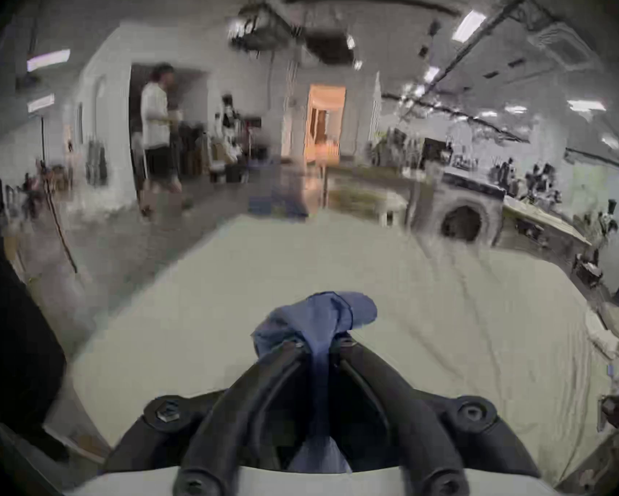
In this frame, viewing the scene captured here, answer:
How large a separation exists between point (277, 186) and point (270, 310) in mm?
3445

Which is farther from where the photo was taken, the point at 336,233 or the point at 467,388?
the point at 336,233

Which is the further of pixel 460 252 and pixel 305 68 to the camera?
pixel 305 68

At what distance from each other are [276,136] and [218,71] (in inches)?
99.44

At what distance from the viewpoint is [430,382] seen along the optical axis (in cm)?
32.7

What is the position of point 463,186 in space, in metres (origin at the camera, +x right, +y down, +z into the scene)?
(1.088, -0.427, 1.149)

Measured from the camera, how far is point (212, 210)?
8.384 ft

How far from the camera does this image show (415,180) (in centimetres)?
134.1

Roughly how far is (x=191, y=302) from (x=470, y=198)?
5.548 feet

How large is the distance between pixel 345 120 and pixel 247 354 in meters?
6.43

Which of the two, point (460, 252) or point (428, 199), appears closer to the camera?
point (460, 252)

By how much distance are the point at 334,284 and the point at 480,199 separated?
1.37 metres

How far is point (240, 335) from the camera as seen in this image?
419 millimetres

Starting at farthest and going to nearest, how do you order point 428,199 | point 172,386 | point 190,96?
point 190,96 > point 428,199 > point 172,386

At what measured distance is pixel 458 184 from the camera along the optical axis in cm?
116.1

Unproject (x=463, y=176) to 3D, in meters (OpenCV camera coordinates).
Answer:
(1.080, -0.490, 1.134)

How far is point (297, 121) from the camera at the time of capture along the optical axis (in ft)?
18.49

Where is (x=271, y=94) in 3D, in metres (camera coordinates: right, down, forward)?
(-1.134, -4.381, 4.807)

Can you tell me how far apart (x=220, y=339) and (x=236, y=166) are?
11.226 ft

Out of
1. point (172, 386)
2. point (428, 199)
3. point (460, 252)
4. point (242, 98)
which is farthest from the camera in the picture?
point (242, 98)

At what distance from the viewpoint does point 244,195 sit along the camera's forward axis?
10.179 feet

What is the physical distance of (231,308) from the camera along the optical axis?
47.8 centimetres

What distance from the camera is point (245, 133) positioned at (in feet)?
15.09
